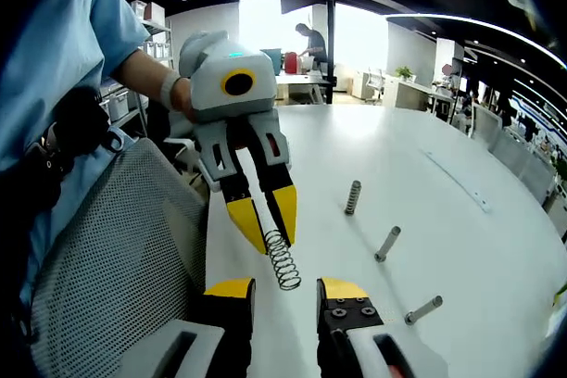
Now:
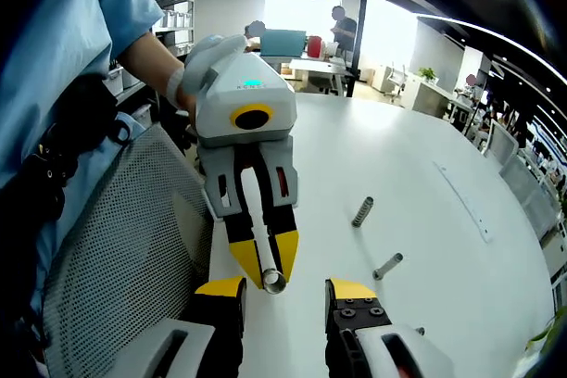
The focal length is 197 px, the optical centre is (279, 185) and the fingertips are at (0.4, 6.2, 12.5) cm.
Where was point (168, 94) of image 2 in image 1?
[162, 97]
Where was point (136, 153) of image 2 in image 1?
[128, 162]
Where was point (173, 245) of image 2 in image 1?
[168, 254]
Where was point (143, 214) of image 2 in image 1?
[136, 220]
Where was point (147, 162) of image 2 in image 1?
[139, 171]
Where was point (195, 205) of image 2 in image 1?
[188, 215]
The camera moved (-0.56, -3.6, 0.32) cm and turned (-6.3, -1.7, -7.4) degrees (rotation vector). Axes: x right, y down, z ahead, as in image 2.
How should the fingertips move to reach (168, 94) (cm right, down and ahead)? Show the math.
Same point in image 1: (162, 97)
Lens distortion: too large to triangulate
Depth by eye ≈ 19.4 cm
Right of the camera ≈ -13.6 cm
Down from the camera ≈ -11.2 cm
Offset = (right, down, depth) − fingertips = (-13.6, -11.2, 19.4) − (0.4, 6.2, 12.5) = (-14.0, -17.4, 6.9) cm
Is that point where the fingertips would close? no
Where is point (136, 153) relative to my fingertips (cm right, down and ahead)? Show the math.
Same point in image 1: (128, 162)
Lens distortion: too large to triangulate
Depth by eye ≈ 19.8 cm
Right of the camera ≈ -18.0 cm
Down from the camera ≈ -4.1 cm
Offset = (right, down, depth) − fingertips = (-18.0, -4.1, 19.8) − (0.4, 6.2, 12.5) = (-18.4, -10.3, 7.3) cm
Is that point where the fingertips would close? no
